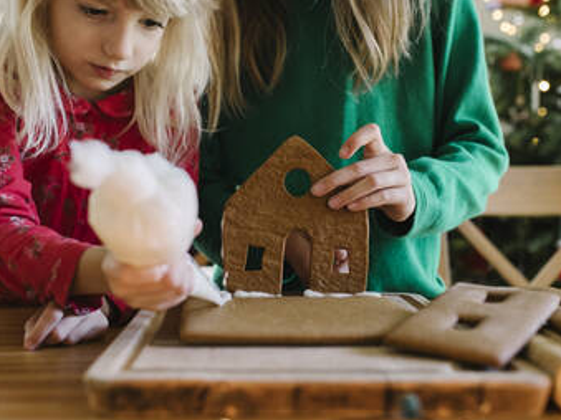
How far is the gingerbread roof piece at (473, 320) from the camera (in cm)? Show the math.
Edge pixels: (386, 339), (559, 296)
Real size ~ 16.0 cm
Size in pixels = sqrt((559 - 386)**2 + (339 - 296)**2) = 178 px
Focal length ~ 660 px
Depth = focal length * real size / size in pixels = 660 * 16.0 / 178 = 59.3 cm
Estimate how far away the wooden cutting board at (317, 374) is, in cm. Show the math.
Edge pixels: (83, 374), (548, 376)
Real size ~ 35.6 cm
Size in pixels = sqrt((548 - 83)**2 + (376 - 374)**2) = 465 px
Depth = focal length * real size / size in pixels = 660 * 35.6 / 465 = 50.5 cm
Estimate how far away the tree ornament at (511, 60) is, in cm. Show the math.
Edge pixels: (499, 62), (522, 62)
Real size ~ 8.6 cm
Size in pixels = 522 - 499 = 23 px
Depth = focal length * real size / size in pixels = 660 * 8.6 / 23 = 246.8 cm
